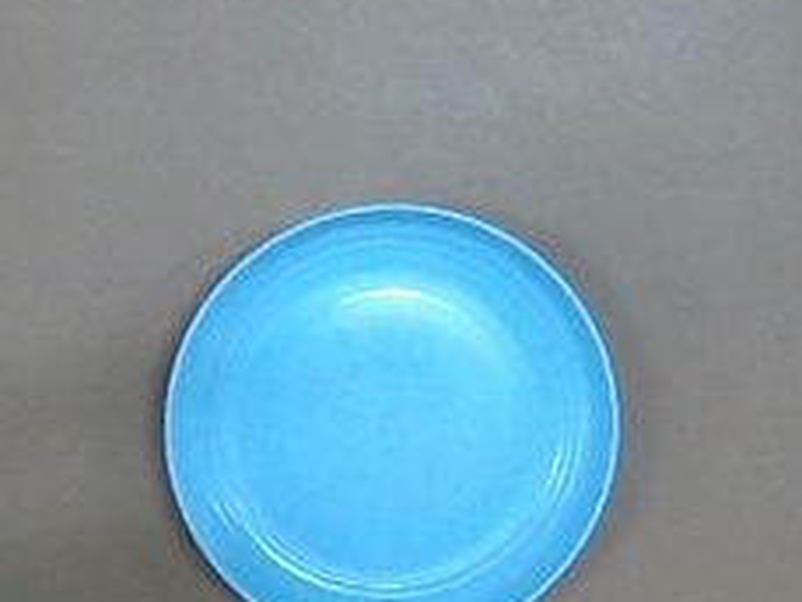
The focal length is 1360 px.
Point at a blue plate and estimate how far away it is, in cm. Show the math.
Position in the image: (390, 432)
Edge pixels: (166, 428), (618, 428)
Size in the image = 618 - 166 = 452 px
Physical size ≈ 19.8 cm
Distance = focal length * physical size / size in the image = 1360 * 19.8 / 452 = 59.6 cm
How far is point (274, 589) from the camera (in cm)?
60.4
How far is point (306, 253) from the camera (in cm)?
59.6
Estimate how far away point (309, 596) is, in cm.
60.7
